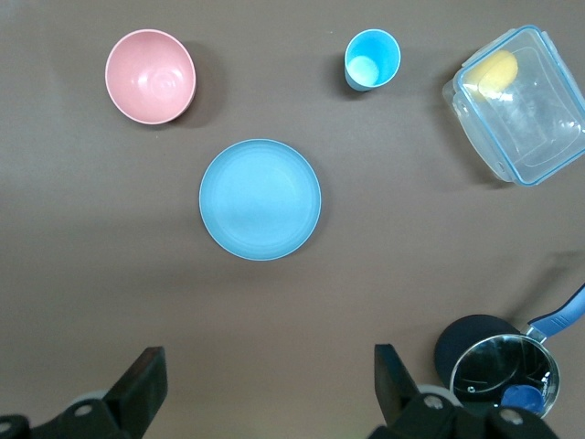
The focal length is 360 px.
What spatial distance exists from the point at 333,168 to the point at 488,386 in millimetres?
451

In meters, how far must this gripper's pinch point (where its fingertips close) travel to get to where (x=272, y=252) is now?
0.439

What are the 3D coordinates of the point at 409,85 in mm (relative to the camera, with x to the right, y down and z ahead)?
(185, -217, 565)

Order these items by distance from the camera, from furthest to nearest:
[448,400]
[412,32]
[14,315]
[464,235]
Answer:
[14,315] → [464,235] → [412,32] → [448,400]

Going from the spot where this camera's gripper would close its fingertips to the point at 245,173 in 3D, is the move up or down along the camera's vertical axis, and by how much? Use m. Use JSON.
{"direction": "up", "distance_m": 0.139}

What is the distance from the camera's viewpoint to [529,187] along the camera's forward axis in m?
0.587

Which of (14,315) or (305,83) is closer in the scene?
(305,83)

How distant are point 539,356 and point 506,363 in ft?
0.168

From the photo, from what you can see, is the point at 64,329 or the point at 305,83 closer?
the point at 305,83

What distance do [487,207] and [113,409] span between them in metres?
0.620

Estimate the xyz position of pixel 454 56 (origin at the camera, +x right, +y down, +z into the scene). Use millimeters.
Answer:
(254, -261, 556)

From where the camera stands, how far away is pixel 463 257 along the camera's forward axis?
607mm

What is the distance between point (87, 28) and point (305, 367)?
68.1 centimetres

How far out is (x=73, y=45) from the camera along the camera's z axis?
1.859 feet

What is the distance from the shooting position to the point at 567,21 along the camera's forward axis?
54.3cm

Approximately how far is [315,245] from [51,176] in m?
0.469

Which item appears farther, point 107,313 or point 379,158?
point 107,313

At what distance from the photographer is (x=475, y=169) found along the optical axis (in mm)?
583

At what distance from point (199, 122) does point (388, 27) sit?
1.106ft

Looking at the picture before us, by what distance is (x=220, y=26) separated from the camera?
55.8cm

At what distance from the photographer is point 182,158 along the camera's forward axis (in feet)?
1.943

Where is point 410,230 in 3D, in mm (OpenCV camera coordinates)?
(198, 17, 602)

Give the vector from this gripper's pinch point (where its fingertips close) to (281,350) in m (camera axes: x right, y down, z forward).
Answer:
(-0.012, 0.176, 0.478)

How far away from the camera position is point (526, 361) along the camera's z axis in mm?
576

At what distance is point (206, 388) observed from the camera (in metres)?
0.656

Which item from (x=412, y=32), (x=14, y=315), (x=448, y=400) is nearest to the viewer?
(x=448, y=400)

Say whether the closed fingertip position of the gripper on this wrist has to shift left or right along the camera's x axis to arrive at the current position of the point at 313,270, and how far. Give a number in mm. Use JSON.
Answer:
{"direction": "right", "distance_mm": 43}
